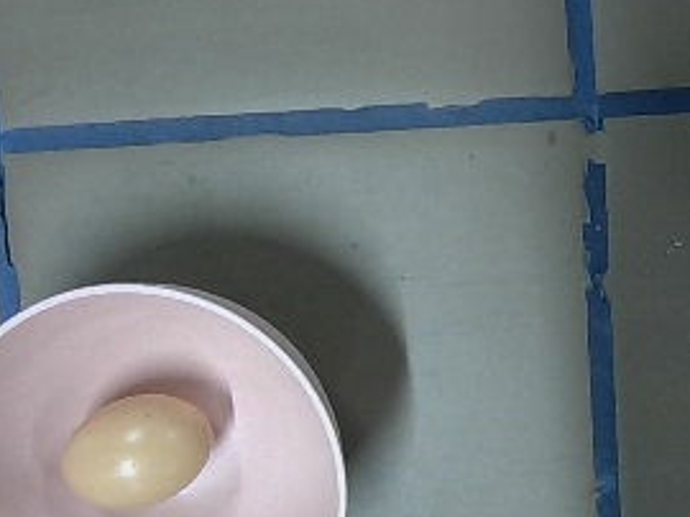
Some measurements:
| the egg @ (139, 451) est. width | 5.7 cm. |
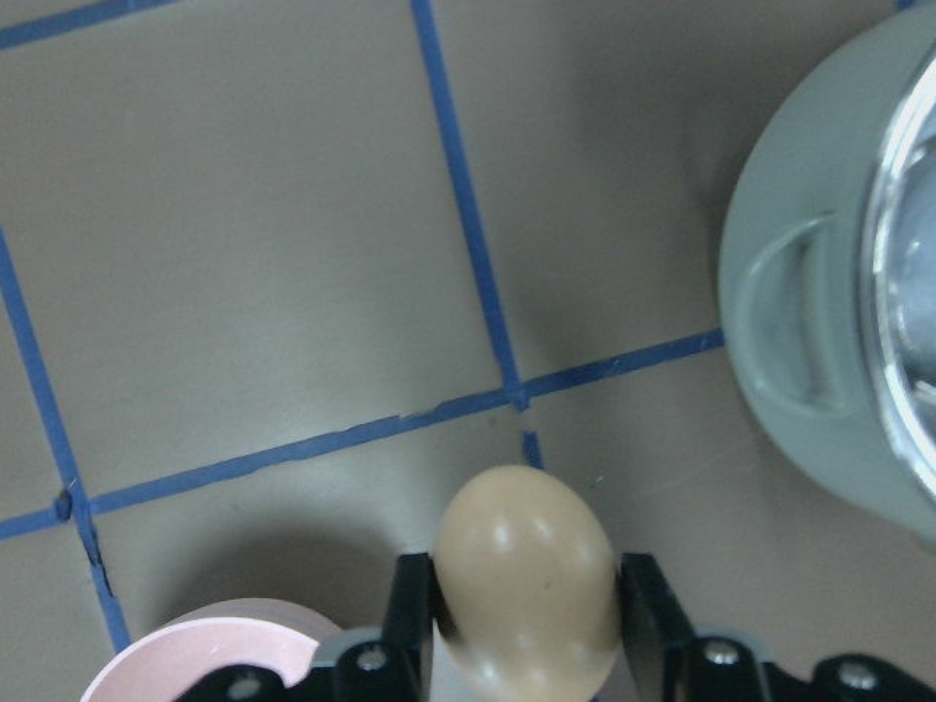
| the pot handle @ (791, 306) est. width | 3.7 cm. |
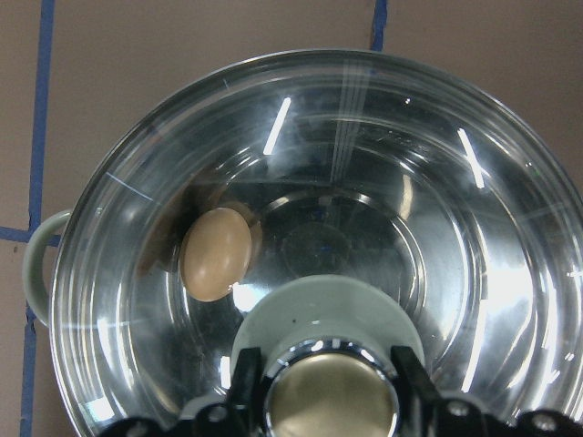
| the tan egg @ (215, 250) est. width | 4.1 cm. |
